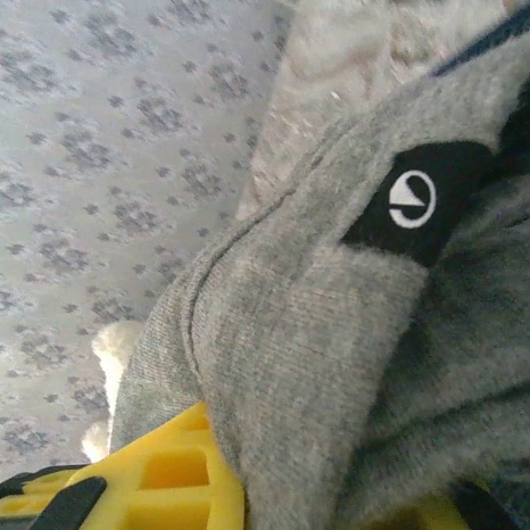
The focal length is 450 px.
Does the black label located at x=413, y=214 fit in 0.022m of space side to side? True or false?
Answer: true
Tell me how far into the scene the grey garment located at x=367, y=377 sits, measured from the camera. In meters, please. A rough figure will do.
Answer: 0.06
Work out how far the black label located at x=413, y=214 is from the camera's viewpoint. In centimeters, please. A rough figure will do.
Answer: 6
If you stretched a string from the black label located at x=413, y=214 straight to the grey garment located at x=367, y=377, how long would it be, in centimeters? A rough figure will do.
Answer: 2
